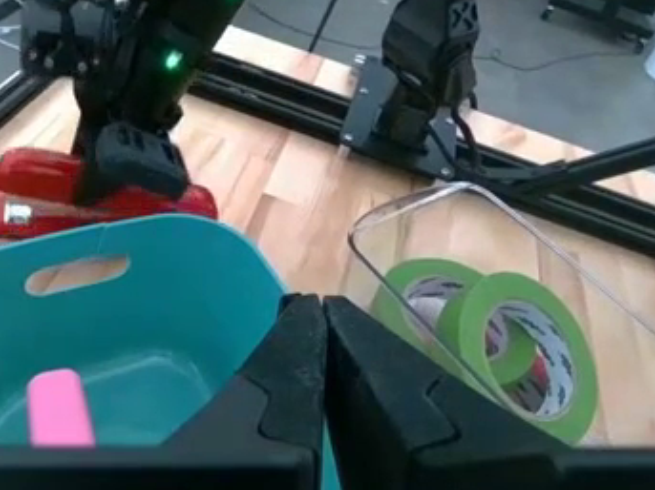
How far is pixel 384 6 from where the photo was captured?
3224 millimetres

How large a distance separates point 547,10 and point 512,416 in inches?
161.07

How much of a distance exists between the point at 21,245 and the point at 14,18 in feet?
7.66

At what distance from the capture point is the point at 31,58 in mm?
339

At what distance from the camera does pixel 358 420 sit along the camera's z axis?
0.08m

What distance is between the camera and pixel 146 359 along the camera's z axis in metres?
0.41

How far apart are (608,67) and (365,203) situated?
326.2 centimetres

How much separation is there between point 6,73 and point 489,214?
6.148 ft

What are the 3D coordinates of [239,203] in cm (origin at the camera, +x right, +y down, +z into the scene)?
(-8.2, -3.9, 56.8)

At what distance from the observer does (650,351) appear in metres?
0.59

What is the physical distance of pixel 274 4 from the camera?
2.87 metres

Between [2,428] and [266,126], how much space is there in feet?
1.34

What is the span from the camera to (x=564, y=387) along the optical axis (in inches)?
17.56

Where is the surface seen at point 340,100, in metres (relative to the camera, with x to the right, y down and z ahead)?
(0.014, -0.168, 0.713)

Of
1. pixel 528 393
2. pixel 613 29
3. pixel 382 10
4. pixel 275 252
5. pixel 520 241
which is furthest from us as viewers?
pixel 613 29

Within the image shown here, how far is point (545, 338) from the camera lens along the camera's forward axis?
0.46 metres

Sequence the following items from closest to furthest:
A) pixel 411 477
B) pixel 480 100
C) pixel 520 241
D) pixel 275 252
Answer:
pixel 411 477 < pixel 275 252 < pixel 520 241 < pixel 480 100

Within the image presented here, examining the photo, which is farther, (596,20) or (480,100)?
(596,20)

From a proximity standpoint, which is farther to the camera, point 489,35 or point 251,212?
point 489,35

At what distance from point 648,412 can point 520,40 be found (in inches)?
124.09

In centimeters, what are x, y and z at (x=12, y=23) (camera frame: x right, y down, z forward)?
(-118.1, -83.0, 217.8)

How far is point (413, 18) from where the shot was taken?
1.898 feet

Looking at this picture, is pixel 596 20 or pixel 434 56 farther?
pixel 596 20
